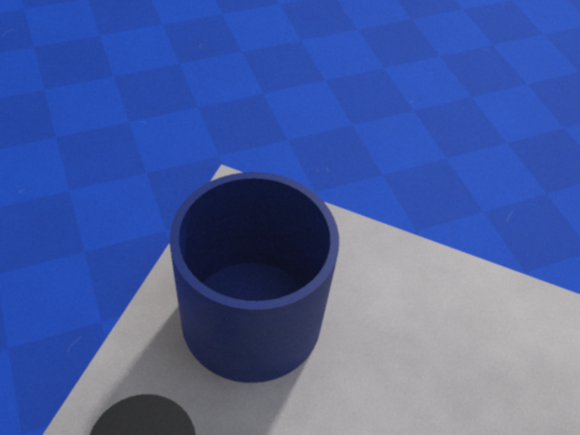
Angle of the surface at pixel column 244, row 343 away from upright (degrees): 1
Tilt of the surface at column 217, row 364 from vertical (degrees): 1
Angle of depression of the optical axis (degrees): 52
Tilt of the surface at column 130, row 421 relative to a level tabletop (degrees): 0
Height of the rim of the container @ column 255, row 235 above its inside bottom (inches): 2.4
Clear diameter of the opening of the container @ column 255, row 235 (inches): 2.3
